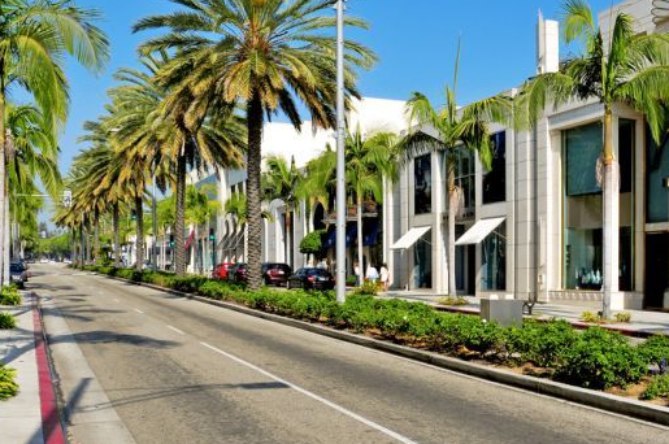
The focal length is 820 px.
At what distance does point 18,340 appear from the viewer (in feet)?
57.5

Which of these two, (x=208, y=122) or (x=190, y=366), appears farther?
(x=208, y=122)

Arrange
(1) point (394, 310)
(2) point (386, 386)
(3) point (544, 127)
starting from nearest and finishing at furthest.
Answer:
(2) point (386, 386) → (1) point (394, 310) → (3) point (544, 127)

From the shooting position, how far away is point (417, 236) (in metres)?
43.2

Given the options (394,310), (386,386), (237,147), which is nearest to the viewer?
(386,386)

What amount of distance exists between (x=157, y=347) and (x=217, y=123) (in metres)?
20.9

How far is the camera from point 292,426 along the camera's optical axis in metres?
9.75

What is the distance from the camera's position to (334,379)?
1353cm

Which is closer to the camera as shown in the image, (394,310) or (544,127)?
(394,310)

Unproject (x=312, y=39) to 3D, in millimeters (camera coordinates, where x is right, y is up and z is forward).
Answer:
(-751, 6182, 27616)

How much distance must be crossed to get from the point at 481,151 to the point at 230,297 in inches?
440

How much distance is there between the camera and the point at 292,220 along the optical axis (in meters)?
65.6

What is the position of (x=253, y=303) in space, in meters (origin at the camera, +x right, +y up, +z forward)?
(-2.79, -2.81, 28.27)

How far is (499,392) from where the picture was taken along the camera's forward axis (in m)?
12.4

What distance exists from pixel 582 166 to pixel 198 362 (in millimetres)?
21638

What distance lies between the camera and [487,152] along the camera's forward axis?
31.2 m

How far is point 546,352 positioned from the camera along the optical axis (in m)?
12.9

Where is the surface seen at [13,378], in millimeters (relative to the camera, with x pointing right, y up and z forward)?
(-4704, -2295, 11910)

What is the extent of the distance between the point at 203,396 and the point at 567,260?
24094 millimetres

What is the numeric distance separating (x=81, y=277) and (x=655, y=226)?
5839 cm

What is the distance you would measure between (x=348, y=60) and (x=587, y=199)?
1139 centimetres

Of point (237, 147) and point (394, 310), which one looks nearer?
point (394, 310)

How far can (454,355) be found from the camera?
15.5 meters
